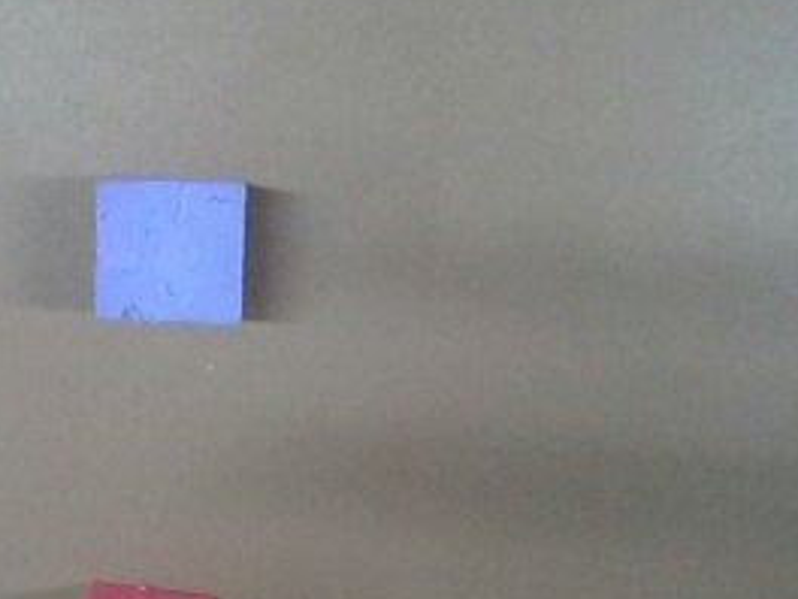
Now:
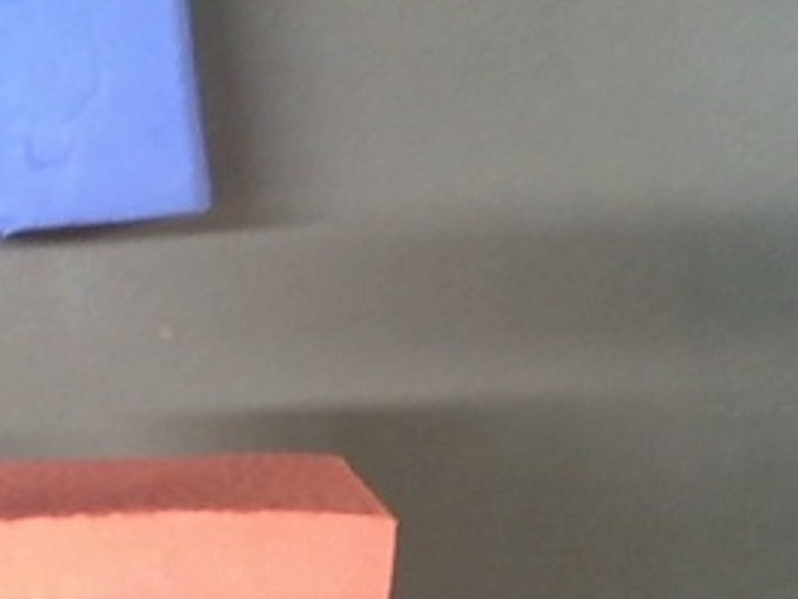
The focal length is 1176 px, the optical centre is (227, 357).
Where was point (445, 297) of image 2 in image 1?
[352, 368]
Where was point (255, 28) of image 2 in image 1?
[276, 222]
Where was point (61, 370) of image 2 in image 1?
[154, 377]
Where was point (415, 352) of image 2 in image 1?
[334, 393]
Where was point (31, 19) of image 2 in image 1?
[179, 231]
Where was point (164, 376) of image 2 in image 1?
[206, 388]
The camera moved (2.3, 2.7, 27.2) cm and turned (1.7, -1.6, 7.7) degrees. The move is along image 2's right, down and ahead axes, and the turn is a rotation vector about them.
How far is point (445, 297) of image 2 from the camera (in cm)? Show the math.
Same point in image 1: (352, 368)
Lens distortion: small
Without the rotation = (352, 368) rotated by (-1.7, 1.6, -7.7) degrees = (388, 384)
Shift in y = 384 - 297 = 87 px
Pixels from centre = 384 - 357 = 27 px
Depth = (focal length * move down - pixels from centre * move ahead) / shift = (1176 * 2.7 - 27 * 27.2) / 87 = (3175.2 - 734.4) / 87 = 2440.8 / 87 = 28.1 cm
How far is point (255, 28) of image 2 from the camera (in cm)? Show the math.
Same point in image 1: (276, 222)
Lens distortion: small
Without the rotation = (276, 222) rotated by (-1.7, 1.6, -7.7) degrees = (292, 249)
Shift in y = 249 - 28 = 221 px
Pixels from centre = 249 - 357 = -108 px
Depth = (focal length * move down - pixels from centre * move ahead) / shift = (1176 * 2.7 - (-108) * 27.2) / 221 = (3175.2 - (-2937.6)) / 221 = 6112.8 / 221 = 27.7 cm
